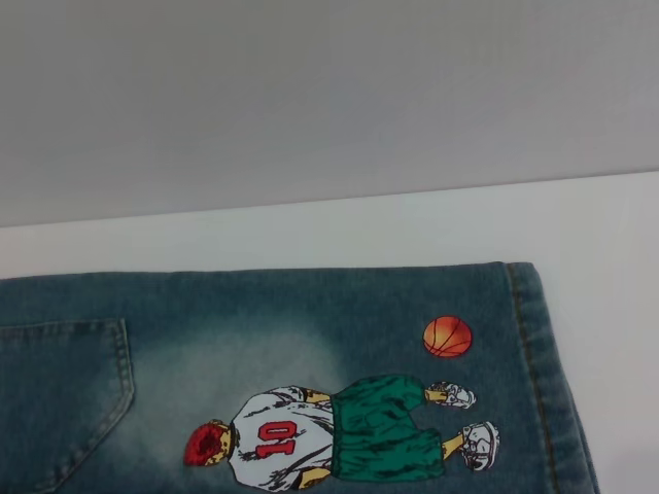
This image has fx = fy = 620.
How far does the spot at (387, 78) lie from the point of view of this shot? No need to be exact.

323mm

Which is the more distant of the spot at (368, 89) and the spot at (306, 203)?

the spot at (306, 203)

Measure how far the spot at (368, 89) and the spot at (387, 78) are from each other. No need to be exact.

12mm

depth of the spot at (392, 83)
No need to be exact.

326mm

